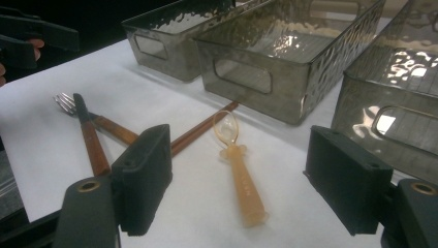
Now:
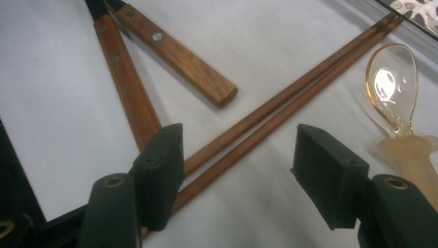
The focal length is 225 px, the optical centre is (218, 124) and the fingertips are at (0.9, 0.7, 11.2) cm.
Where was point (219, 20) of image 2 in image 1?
[149, 117]
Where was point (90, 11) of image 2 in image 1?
[80, 122]
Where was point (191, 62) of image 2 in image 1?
[129, 135]
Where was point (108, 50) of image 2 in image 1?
[86, 134]
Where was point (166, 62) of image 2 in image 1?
[116, 137]
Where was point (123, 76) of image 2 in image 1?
[92, 145]
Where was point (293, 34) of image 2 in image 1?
[185, 117]
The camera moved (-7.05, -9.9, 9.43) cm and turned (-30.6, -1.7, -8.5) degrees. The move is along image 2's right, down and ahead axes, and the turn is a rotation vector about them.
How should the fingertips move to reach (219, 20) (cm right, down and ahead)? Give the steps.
Same point in image 1: (149, 117)
Lens distortion: small
Corrected for the turn = (149, 117) rotated by (30.6, 1.7, 8.5) degrees = (156, -30)
Shift in x = 156 - 219 = -63 px
Pixels from centre = 156 - 218 = -62 px
Depth = (focal length · move right - pixels from centre · move ahead) / shift = (225 · (-7.05) - (-62) · 9.43) / (-63) = (-1586.25 - (-584.66)) / (-63) = -1001.59 / (-63) = 15.9 cm
Right of the camera = (x - centre x) · depth / focal length = (219 - 218) · 15.9 / 225 = 0.1 cm
Down from the camera = (y - centre y) · depth / focal length = (20 - 124) · 15.9 / 225 = -7.3 cm
Offset = (right, down, depth) - fingertips = (0.1, -7.3, 15.9) - (0.9, 0.7, 11.2) = (-0.8, -8.0, 4.7) cm
If I closed now, would that point be between the fingertips? no
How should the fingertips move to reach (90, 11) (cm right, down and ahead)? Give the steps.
Same point in image 1: (80, 122)
Lens distortion: small
Corrected for the turn = (80, 122) rotated by (30.6, 1.7, 8.5) degrees = (75, -36)
Shift in y = -36 - 11 = -47 px
Pixels from centre = -36 - 124 = -160 px
Depth = (focal length · move down - pixels from centre · move ahead) / shift = (225 · (-9.9) - (-160) · 9.43) / (-47) = (-2227.5 - (-1508.8)) / (-47) = -718.7 / (-47) = 15.3 cm
Right of the camera = (x - centre x) · depth / focal length = (90 - 218) · 15.3 / 225 = -8.7 cm
Down from the camera = (y - centre y) · depth / focal length = (11 - 124) · 15.3 / 225 = -7.7 cm
Offset = (right, down, depth) - fingertips = (-8.7, -7.7, 15.3) - (0.9, 0.7, 11.2) = (-9.6, -8.4, 4.1) cm
If I closed now, would that point be between the fingertips? no
